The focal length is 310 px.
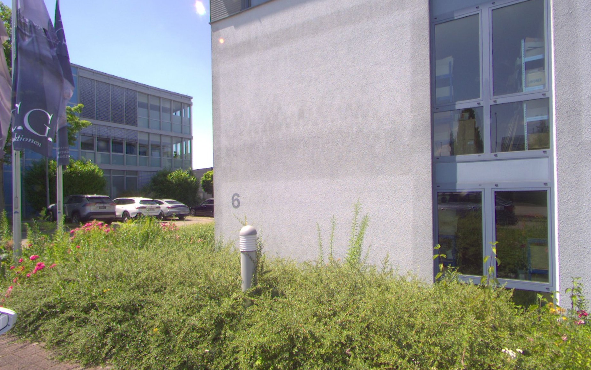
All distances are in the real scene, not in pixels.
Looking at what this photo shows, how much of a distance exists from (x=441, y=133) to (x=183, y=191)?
25582 mm

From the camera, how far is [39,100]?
228 inches

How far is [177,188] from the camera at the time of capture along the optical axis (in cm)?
2810

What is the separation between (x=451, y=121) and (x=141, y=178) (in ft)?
95.7

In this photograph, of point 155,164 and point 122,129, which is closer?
point 122,129

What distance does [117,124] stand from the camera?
2791cm

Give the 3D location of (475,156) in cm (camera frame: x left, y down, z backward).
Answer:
(-338, -52, -590)

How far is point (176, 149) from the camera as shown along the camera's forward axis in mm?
37724

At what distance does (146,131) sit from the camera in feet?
98.9

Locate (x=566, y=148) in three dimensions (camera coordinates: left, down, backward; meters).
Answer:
(-4.42, -0.58, -5.15)

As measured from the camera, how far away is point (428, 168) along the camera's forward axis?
618 cm

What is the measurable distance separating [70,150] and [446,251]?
9196 mm

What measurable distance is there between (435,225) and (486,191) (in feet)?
3.53

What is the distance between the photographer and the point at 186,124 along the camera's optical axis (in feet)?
111

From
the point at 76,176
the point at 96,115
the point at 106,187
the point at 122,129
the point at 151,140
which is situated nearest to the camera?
the point at 76,176

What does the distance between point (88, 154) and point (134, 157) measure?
12.7 feet

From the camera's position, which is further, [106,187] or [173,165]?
[173,165]

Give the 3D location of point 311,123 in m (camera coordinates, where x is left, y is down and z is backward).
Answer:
(-0.38, -1.39, -7.41)

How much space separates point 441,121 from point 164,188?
2576cm

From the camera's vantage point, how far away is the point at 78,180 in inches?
847

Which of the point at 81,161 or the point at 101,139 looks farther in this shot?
the point at 101,139

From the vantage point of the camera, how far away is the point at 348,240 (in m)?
6.93

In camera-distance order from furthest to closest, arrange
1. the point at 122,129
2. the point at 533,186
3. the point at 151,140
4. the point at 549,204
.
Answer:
1. the point at 151,140
2. the point at 122,129
3. the point at 549,204
4. the point at 533,186
